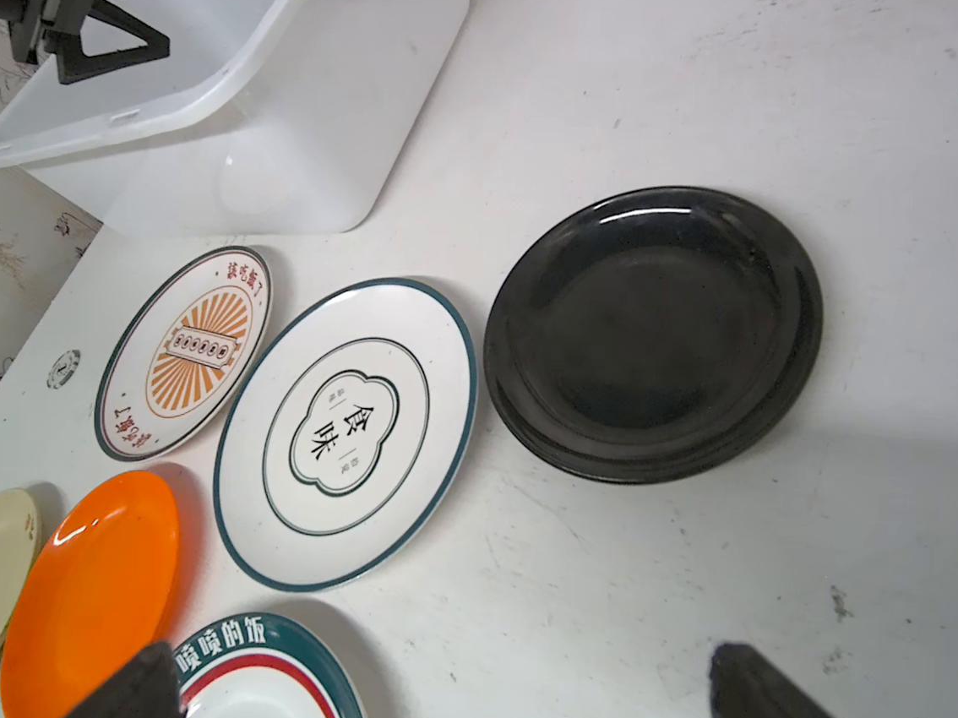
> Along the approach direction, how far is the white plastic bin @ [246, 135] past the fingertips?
30.5 cm
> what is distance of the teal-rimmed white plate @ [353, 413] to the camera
33.8 cm
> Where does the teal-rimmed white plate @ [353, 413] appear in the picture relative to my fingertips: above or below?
above
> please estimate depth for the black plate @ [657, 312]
28.0 cm
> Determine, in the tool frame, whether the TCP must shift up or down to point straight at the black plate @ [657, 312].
down
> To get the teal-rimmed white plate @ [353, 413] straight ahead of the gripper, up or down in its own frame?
down
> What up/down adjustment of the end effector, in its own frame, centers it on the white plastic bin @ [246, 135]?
4.0 cm up
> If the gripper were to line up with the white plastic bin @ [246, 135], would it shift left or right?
left
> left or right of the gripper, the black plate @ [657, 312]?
right
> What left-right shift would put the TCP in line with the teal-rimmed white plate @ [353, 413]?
4.7 cm left
